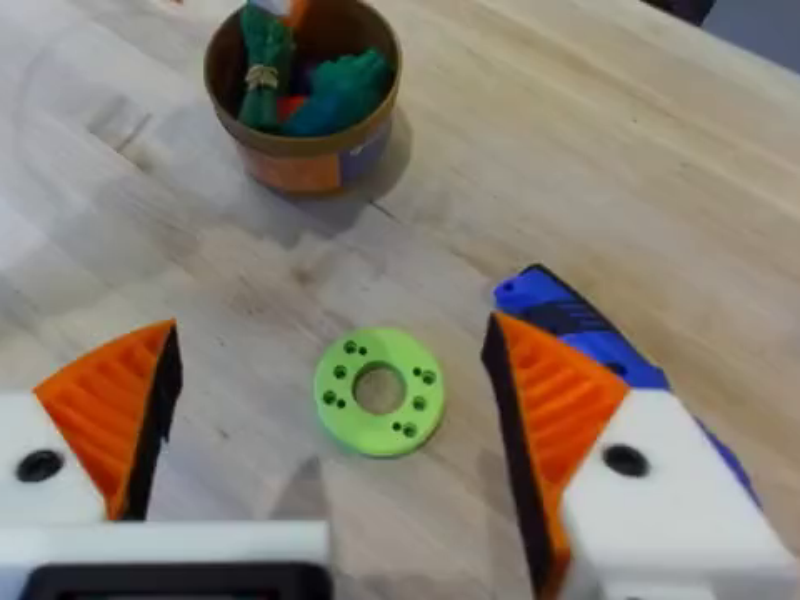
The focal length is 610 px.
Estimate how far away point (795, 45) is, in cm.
129.6
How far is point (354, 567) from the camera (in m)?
0.397
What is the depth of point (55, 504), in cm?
10.9
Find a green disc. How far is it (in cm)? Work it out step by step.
Position in the image: (379, 392)
Edges: (314, 392), (442, 392)
Size in the image = 442 − 314 = 128 px
Physical size ≈ 8.8 cm
Depth = focal length × physical size / size in the image = 610 × 8.8 / 128 = 41.9 cm
